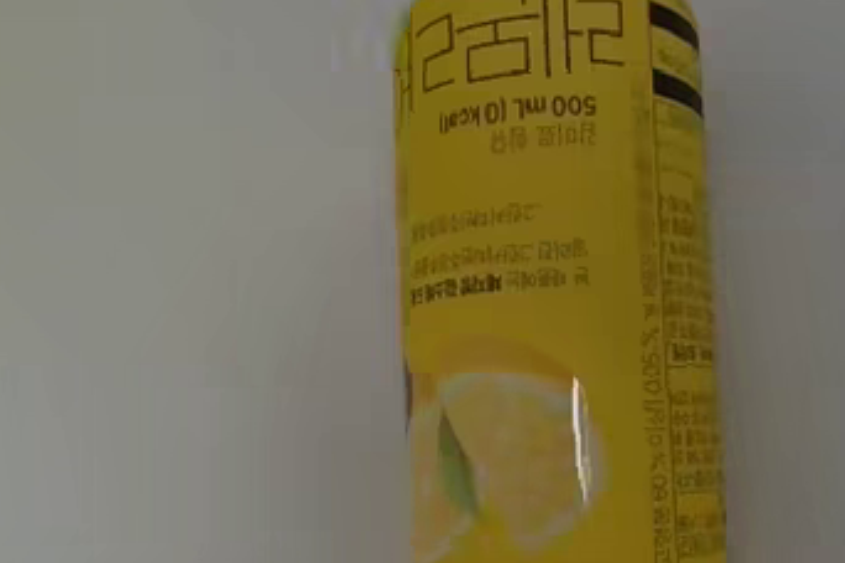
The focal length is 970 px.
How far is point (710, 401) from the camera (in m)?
0.18
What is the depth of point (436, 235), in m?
0.18
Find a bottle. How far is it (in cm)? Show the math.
Pixel: (559, 302)
Endpoints: (414, 517), (723, 506)
Size in pixels = sqrt((723 - 414)^2 + (517 - 506)^2) = 309 px
True size: about 5.8 cm
Depth = focal length * true size / size in pixels = 970 * 5.8 / 309 = 18.2 cm
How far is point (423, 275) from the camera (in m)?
0.18
